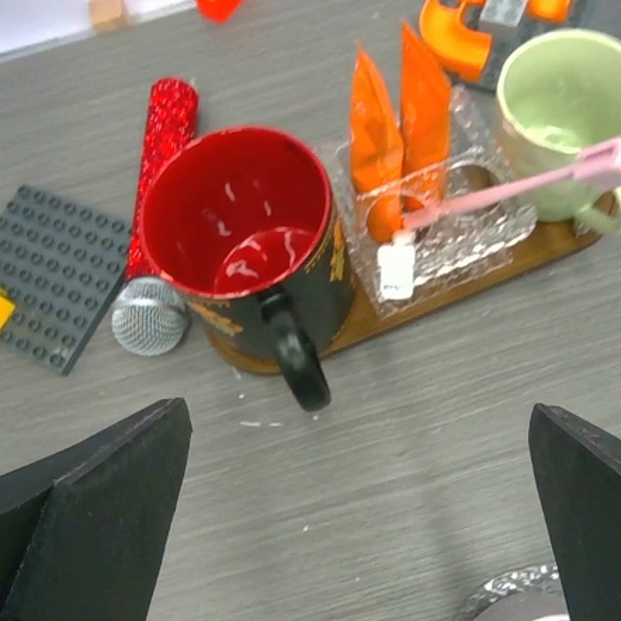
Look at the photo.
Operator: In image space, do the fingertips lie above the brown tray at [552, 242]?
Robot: No.
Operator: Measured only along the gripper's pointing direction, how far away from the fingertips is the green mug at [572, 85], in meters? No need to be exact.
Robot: Still 0.30 meters.
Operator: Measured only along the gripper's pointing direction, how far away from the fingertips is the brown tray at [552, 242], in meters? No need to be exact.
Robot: Still 0.23 meters.
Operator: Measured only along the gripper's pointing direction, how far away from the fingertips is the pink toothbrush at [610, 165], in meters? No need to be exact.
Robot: Still 0.15 meters.
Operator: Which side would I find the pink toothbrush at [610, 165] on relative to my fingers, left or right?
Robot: Easy: right.
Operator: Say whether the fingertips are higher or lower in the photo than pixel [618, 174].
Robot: The fingertips are lower in the photo.
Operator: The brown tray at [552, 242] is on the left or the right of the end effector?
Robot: From what I can see, right.
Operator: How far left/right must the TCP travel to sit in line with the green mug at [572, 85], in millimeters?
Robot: It comes to 137 millimeters to the right.
